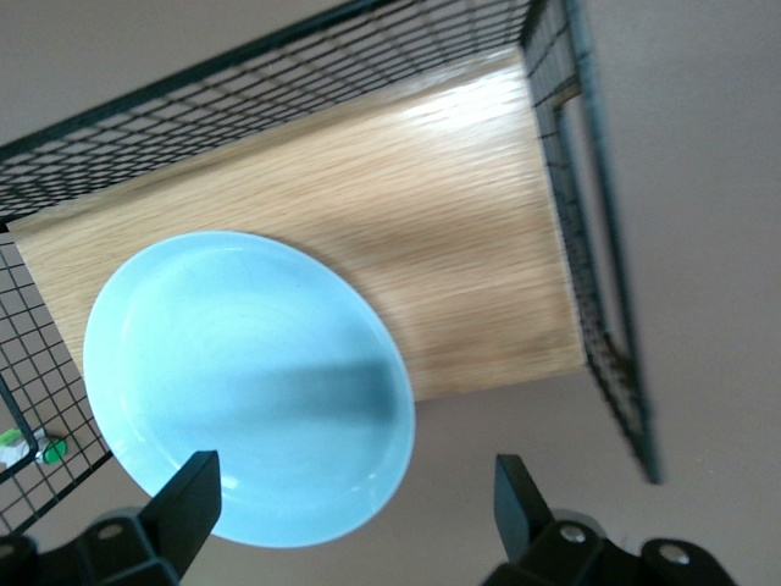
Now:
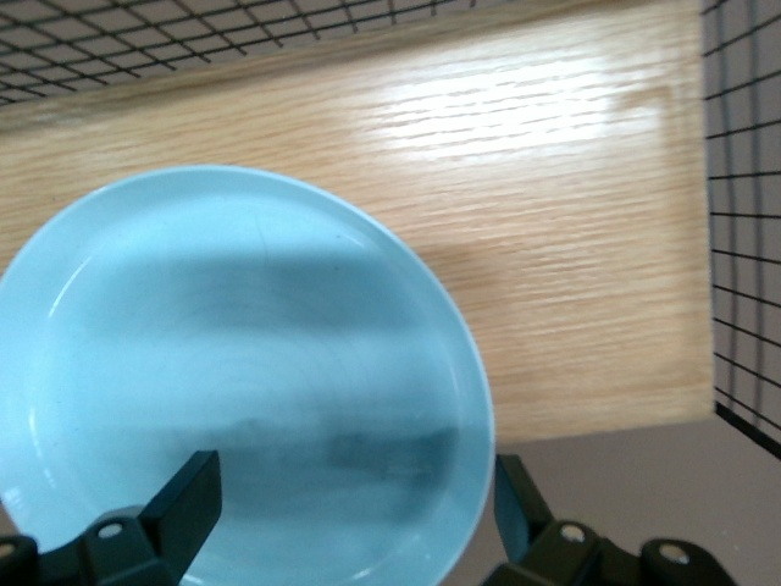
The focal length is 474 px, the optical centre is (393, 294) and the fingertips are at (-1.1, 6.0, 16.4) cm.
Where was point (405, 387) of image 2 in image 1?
[350, 353]
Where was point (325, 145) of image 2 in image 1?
[279, 202]
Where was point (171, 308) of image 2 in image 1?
[197, 321]
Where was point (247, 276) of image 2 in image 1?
[240, 297]
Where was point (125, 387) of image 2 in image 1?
[177, 376]
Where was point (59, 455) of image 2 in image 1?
[142, 421]
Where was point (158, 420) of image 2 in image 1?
[200, 394]
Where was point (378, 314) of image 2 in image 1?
[330, 315]
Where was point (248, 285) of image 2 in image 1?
[242, 302]
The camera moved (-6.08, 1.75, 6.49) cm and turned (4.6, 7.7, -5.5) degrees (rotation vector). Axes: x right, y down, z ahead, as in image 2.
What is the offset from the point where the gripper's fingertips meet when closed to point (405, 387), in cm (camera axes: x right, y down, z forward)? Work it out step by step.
Match in image 1: (350, 353)
Lens distortion: small
Without the rotation = (350, 353) rotated by (-4.6, -7.7, 5.5) degrees = (276, 386)
Parallax in x = 276 − 405 = -129 px
Pixels from centre = 276 − 393 = -117 px
Depth = (focal length × move right − pixels from centre × move ahead) ÷ parallax = (474 × (-6.08) − (-117) × 6.49) ÷ (-129) = (-2881.92 − (-759.33)) ÷ (-129) = -2122.59 ÷ (-129) = 16.5 cm
Right of the camera = (x − centre x) × depth ÷ focal length = (405 − 393) × 16.5 ÷ 474 = 0.4 cm
Down from the camera = (y − centre y) × depth ÷ focal length = (387 − 294) × 16.5 ÷ 474 = 3.2 cm
Offset = (right, down, depth) − fingertips = (0.4, 3.2, 16.5) − (-1.1, 6.0, 16.4) = (1.5, -2.8, 0.1) cm
Between the fingers? no
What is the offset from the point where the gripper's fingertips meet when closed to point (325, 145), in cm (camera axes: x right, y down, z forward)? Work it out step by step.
Match in image 1: (279, 202)
Lens distortion: small
Without the rotation = (279, 202) rotated by (-4.6, -7.7, 5.5) degrees = (219, 224)
Parallax in x = 219 − 325 = -106 px
Pixels from centre = 219 − 393 = -174 px
Depth = (focal length × move right − pixels from centre × move ahead) ÷ parallax = (474 × (-6.08) − (-174) × 6.49) ÷ (-106) = (-2881.92 − (-1129.26)) ÷ (-106) = -1752.66 ÷ (-106) = 16.5 cm
Right of the camera = (x − centre x) × depth ÷ focal length = (325 − 393) × 16.5 ÷ 474 = -2.4 cm
Down from the camera = (y − centre y) × depth ÷ focal length = (145 − 294) × 16.5 ÷ 474 = -5.2 cm
Offset = (right, down, depth) − fingertips = (-2.4, -5.2, 16.5) − (-1.1, 6.0, 16.4) = (-1.3, -11.2, 0.1) cm
Between the fingers? no
